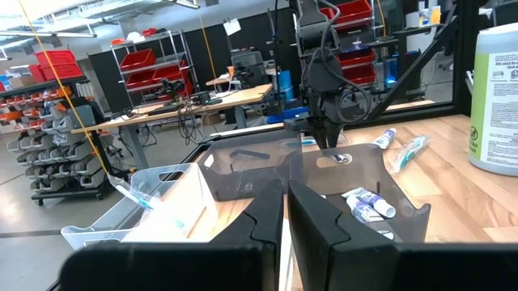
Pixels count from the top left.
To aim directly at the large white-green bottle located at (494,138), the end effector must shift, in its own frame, down.
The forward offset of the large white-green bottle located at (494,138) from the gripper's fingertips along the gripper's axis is 28 cm.
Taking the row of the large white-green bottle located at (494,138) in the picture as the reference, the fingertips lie below it.
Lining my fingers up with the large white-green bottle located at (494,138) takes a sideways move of 34 cm to the right.
